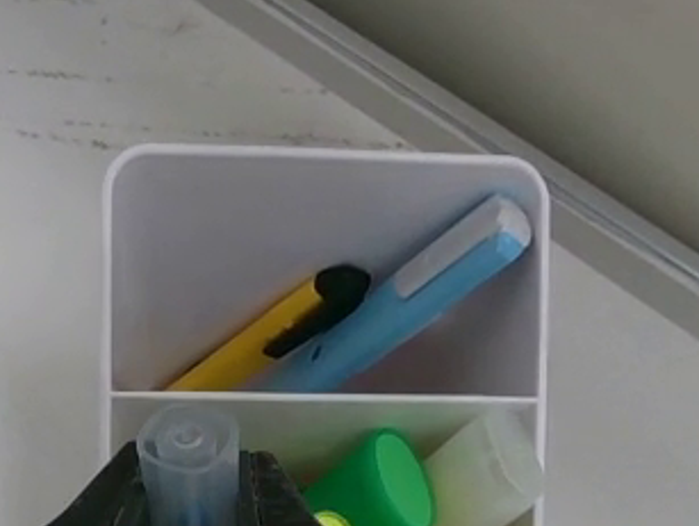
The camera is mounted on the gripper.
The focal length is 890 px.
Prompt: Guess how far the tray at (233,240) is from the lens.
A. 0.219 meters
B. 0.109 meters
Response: A

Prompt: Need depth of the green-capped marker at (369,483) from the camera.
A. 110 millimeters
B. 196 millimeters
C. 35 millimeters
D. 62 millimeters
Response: B

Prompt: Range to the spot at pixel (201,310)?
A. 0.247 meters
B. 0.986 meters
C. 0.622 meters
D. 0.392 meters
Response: A

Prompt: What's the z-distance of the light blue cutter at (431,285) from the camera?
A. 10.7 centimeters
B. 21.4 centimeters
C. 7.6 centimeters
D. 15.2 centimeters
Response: B

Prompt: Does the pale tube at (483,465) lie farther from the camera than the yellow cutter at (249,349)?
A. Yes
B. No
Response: B

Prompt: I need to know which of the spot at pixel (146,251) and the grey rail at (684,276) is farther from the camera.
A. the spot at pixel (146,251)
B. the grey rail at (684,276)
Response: B

